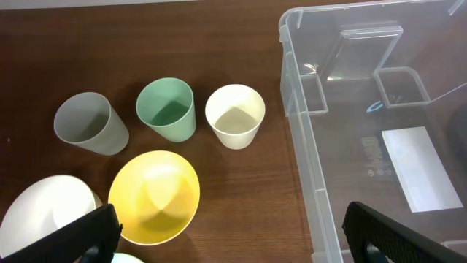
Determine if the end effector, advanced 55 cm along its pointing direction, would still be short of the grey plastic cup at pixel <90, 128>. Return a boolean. false
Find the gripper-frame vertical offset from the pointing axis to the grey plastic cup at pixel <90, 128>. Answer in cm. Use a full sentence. The up/down move of the end effector in its own frame that lines it up with the grey plastic cup at pixel <90, 128> is 8.1 cm down.
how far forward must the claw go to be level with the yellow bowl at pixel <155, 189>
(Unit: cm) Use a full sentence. Moving straight along its axis, the tool tip reaches the level of the yellow bowl after 20.6 cm.
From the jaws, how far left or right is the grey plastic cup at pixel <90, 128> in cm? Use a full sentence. The sideways correction needed to align the end effector with the grey plastic cup at pixel <90, 128> is 22.1 cm left.
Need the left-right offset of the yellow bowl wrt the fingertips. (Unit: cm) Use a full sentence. Measured sideways from the fingers, the position of the yellow bowl is 11.7 cm left.
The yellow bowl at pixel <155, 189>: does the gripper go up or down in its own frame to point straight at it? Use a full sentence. In the gripper frame, the vertical direction toward the yellow bowl at pixel <155, 189> is down.
